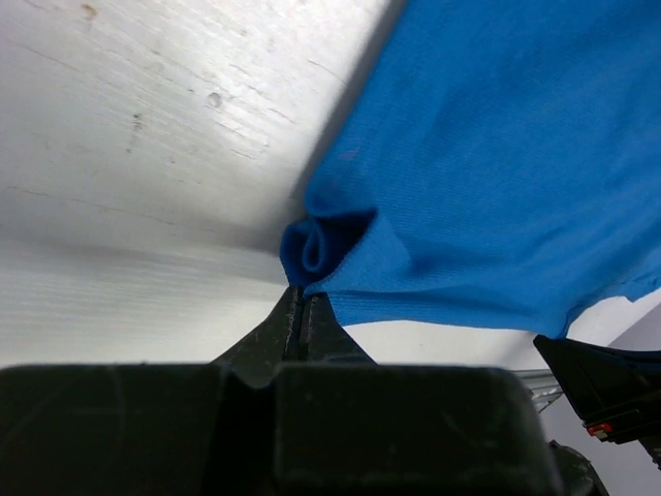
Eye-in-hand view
**Question:** Looking at this photo, is the point at 610,241 farther from the camera than the point at 93,169?
**Answer:** Yes.

**Question:** How much is the distance from the point at 52,324 to the point at 209,370? Tell me briefly.
**Answer:** Somewhere around 5 inches.

**Question:** distance the point at 610,241 and the point at 68,194
Tell me briefly.
**Answer:** About 15 inches apart.

**Question:** Which of the two, the point at 209,370 or the point at 68,194, is further from the camera? Tell me briefly.
**Answer:** I'd go with the point at 68,194.

